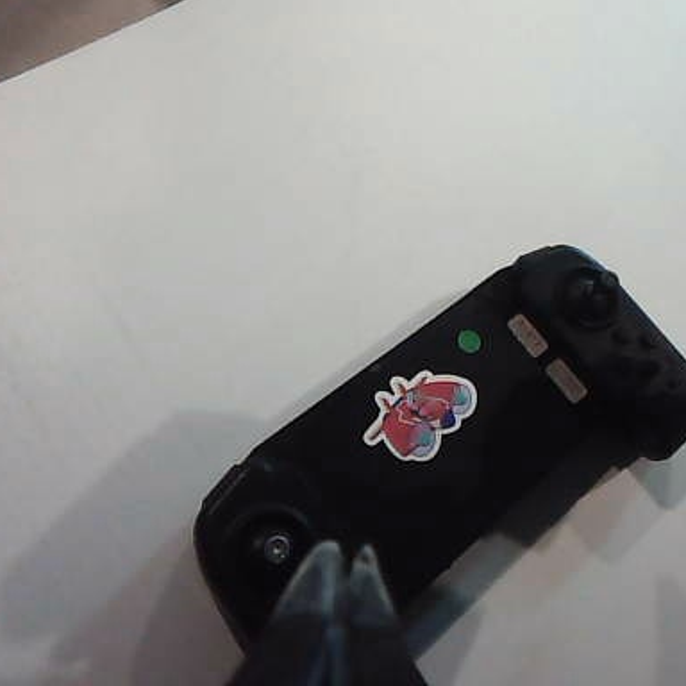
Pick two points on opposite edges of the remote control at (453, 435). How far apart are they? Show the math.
Real size ≈ 21.3 cm
Endpoints: (205, 575), (652, 324)
Apparent size = sqrt((652 - 205)^2 + (575 - 324)^2) = 513 px
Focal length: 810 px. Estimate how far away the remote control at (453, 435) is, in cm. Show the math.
Distance from the camera = focal length * real size / apparent size = 810 * 21.3 / 513 = 33.6 cm
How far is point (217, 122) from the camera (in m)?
0.39
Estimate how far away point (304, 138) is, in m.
0.40
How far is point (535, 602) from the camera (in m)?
0.34
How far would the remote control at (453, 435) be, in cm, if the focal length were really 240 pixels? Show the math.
Distance from the camera = focal length * real size / apparent size = 240 * 21.3 / 513 = 10.0 cm
